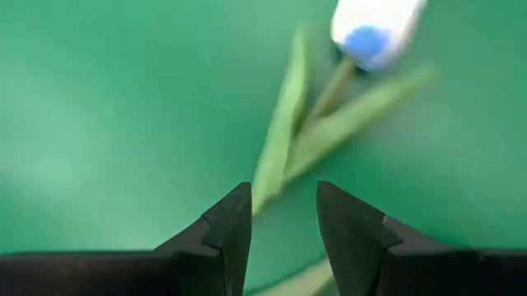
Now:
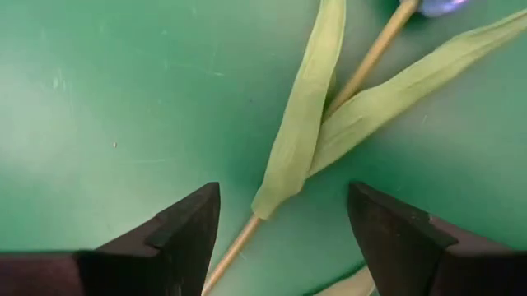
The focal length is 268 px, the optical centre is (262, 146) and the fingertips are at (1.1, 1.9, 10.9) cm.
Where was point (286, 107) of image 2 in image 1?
[269, 129]
